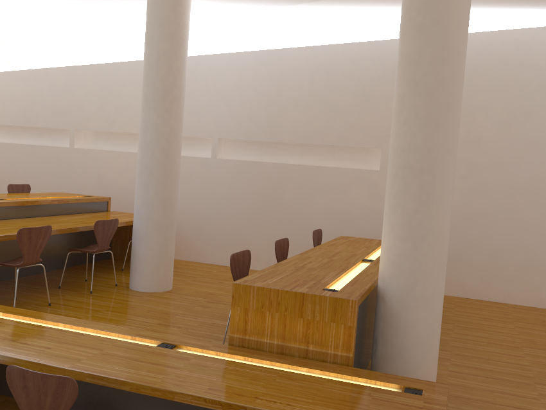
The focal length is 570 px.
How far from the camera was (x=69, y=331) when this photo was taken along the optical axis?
11.4 ft

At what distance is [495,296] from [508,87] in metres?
2.34

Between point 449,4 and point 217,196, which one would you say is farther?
point 217,196

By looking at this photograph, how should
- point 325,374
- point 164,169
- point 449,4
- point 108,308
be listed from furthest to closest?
point 164,169, point 108,308, point 449,4, point 325,374

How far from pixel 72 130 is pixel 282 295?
5.80m

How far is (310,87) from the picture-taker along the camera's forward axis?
6.98 metres

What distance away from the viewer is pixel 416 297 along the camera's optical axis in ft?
11.5

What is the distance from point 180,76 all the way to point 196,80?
74.6 inches

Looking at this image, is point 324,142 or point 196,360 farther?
point 324,142

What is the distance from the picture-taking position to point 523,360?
4.30 m

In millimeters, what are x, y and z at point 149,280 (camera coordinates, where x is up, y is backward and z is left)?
(-742, -5641, 1208)

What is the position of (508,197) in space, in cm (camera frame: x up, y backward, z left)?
(8, -630, -263)

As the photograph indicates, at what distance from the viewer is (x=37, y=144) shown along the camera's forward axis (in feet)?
28.1

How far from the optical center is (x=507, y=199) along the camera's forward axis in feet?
20.7

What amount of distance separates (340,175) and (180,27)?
2583mm

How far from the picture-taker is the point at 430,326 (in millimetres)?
3542

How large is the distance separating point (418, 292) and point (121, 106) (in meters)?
5.59

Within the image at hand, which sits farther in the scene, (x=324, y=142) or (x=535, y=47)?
(x=324, y=142)

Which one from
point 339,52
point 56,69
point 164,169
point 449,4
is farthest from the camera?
point 56,69

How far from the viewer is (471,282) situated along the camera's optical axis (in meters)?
6.46

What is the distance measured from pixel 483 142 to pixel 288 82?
2.43m

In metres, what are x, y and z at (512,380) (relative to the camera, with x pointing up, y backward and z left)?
(-1.19, -3.84, -1.63)

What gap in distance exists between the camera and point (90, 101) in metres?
7.99
